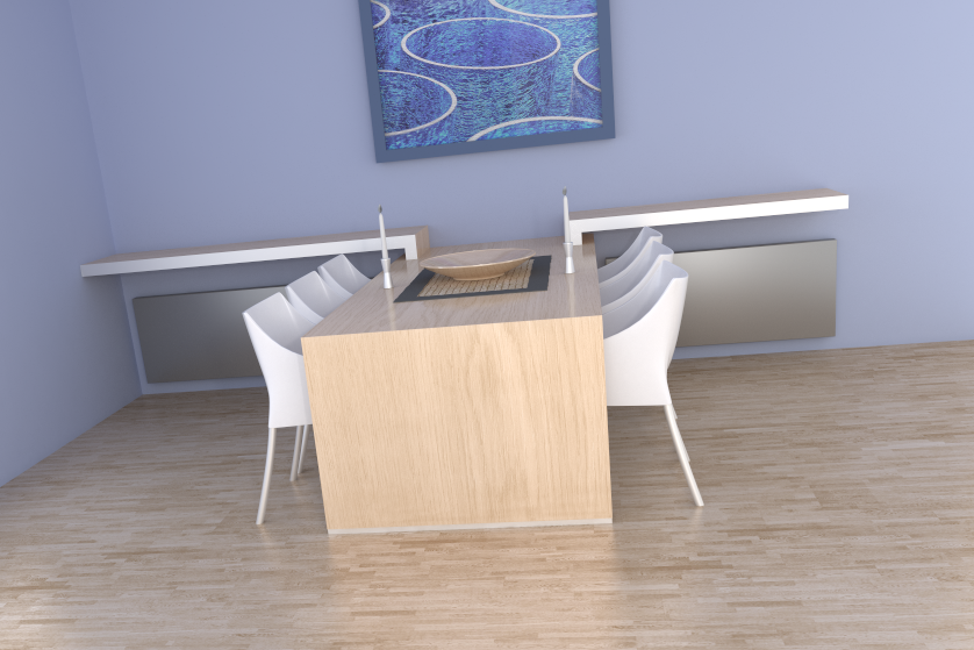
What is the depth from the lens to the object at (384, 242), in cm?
432.1
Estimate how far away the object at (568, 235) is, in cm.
418.4
